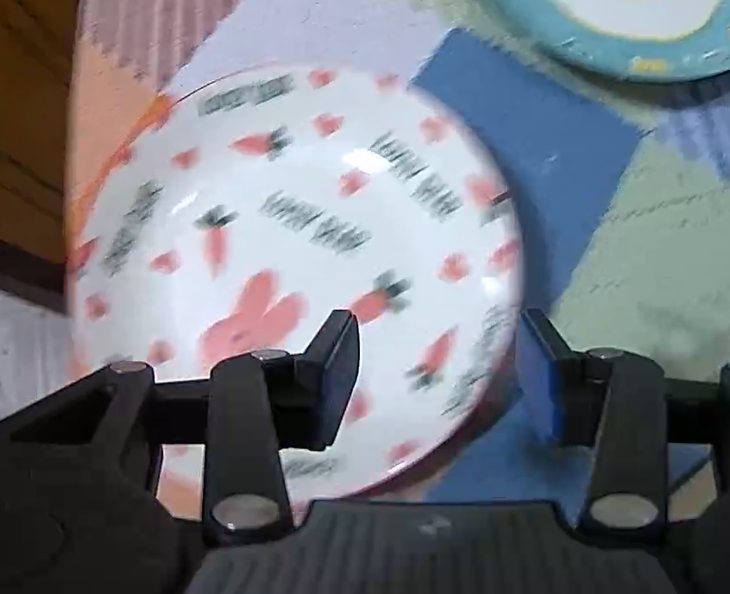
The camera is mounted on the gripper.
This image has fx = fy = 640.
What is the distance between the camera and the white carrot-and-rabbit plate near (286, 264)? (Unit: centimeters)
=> 30.0 centimeters
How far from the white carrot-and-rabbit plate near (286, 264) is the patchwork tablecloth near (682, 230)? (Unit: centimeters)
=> 19.0 centimeters
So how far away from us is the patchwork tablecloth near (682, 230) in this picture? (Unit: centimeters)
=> 28.1 centimeters
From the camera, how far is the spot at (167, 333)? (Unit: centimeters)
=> 29.8 centimeters
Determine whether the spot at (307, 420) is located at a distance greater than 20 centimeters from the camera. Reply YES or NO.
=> NO
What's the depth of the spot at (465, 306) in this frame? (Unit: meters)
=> 0.274 meters
